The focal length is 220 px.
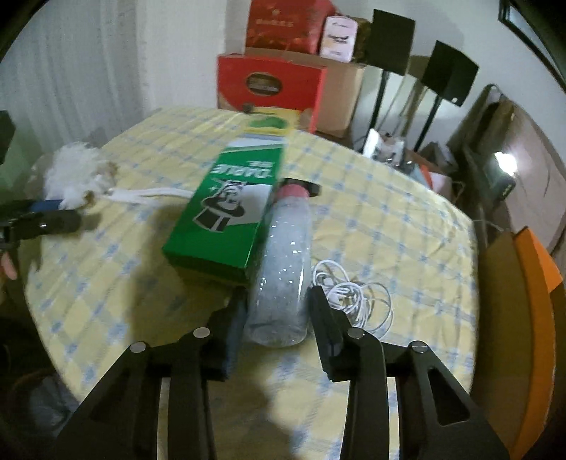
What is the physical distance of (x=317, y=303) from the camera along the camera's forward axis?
0.09 m

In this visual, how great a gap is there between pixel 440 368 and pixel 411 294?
0.11 meters

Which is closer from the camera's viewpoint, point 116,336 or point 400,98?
point 116,336

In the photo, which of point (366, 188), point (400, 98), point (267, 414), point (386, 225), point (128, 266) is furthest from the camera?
point (400, 98)

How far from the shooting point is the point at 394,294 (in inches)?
5.55

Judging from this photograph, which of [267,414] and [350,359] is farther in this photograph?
[267,414]

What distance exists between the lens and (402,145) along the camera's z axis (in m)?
0.53

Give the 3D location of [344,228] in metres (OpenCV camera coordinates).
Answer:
(0.055, -0.005, 0.174)

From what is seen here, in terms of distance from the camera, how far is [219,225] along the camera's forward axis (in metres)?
0.11

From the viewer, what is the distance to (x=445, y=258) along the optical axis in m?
0.17

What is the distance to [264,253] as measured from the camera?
0.382ft

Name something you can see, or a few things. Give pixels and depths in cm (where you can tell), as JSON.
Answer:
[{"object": "long green box", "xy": [229, 216], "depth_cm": 11.6}, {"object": "clear plastic bottle", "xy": [286, 255]}, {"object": "red cap", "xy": [293, 189]}, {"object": "open orange-and-brown carton", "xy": [523, 283]}]

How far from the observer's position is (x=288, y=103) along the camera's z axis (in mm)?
529

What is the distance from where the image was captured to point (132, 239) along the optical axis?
5.76 inches

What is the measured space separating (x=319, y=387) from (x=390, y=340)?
57 mm

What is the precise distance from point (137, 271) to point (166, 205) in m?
0.06

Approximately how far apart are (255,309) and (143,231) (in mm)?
119

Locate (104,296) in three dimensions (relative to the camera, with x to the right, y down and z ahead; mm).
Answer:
(-123, 44, 114)
